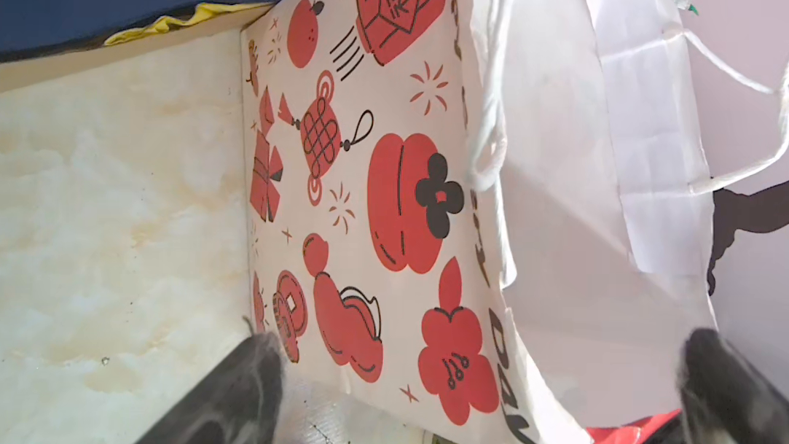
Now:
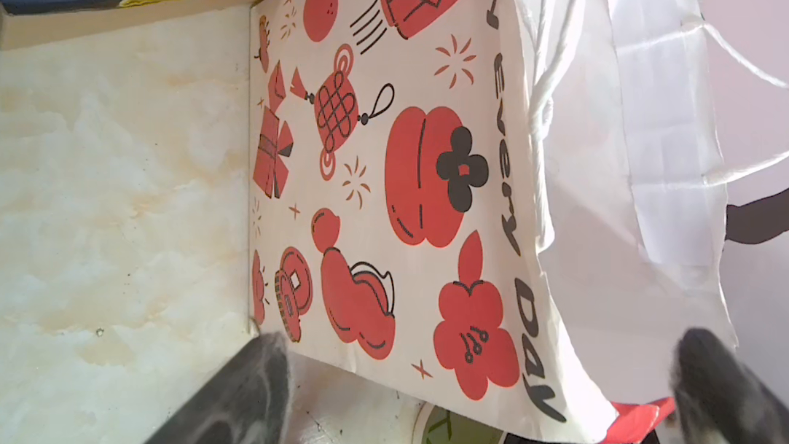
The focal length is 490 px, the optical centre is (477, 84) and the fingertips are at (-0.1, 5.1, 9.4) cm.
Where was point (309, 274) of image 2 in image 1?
[303, 297]
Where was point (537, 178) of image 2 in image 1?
[497, 214]
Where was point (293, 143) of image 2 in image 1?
[283, 169]
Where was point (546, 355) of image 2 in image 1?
[518, 387]
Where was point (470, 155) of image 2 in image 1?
[446, 182]
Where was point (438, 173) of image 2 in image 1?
[417, 199]
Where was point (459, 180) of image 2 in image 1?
[437, 207]
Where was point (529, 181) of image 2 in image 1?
[492, 217]
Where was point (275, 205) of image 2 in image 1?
[269, 228]
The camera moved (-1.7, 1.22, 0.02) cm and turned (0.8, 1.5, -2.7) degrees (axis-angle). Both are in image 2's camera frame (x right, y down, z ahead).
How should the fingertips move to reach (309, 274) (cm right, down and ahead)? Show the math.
Same point in image 1: (303, 297)
Lens distortion: small
Corrected for the turn = (303, 297) rotated by (-0.8, -1.5, 2.7) degrees = (277, 298)
Shift in x = 277 - 309 = -32 px
Pixels from centre = 277 - 477 = -200 px
Depth = (focal length · move right - pixels from centre · move ahead) / shift = (490 · (-1.7) - (-200) · 0.02) / (-32) = (-833 - (-4)) / (-32) = -829 / (-32) = 25.9 cm
Right of the camera ≈ -8.9 cm
Down from the camera ≈ 9.4 cm
From the fingertips = (right, down, depth) - fingertips = (-8.9, 9.4, 25.9) - (-0.1, 5.1, 9.4) = (-8.8, 4.3, 16.5) cm
Would closing now pinch that exact spot? no
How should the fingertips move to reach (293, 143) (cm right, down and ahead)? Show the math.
Same point in image 1: (283, 169)
Lens distortion: small
Corrected for the turn = (283, 169) rotated by (-0.8, -1.5, 2.7) degrees = (263, 167)
Shift in x = 263 - 293 = -30 px
Pixels from centre = 263 - 477 = -214 px
Depth = (focal length · move right - pixels from centre · move ahead) / shift = (490 · (-1.7) - (-214) · 0.02) / (-30) = (-833 - (-4.28)) / (-30) = -828.72 / (-30) = 27.6 cm
Right of the camera = (x - centre x) · depth / focal length = (293 - 477) · 27.6 / 490 = -10.4 cm
Down from the camera = (y - centre y) · depth / focal length = (143 - 84) · 27.6 / 490 = 3.3 cm
From the fingertips = (right, down, depth) - fingertips = (-10.4, 3.3, 27.6) - (-0.1, 5.1, 9.4) = (-10.3, -1.8, 18.2) cm
Would closing now pinch that exact spot? no
